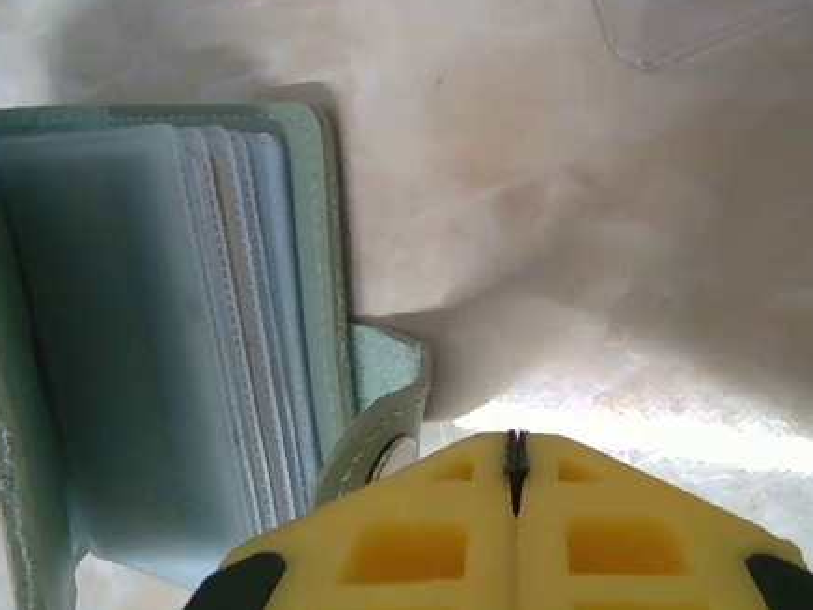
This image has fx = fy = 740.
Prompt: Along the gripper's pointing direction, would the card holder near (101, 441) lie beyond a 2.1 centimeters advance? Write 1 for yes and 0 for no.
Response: 1

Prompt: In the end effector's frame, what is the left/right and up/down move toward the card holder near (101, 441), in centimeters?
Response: 8.2 centimeters to the left, then 3.3 centimeters down

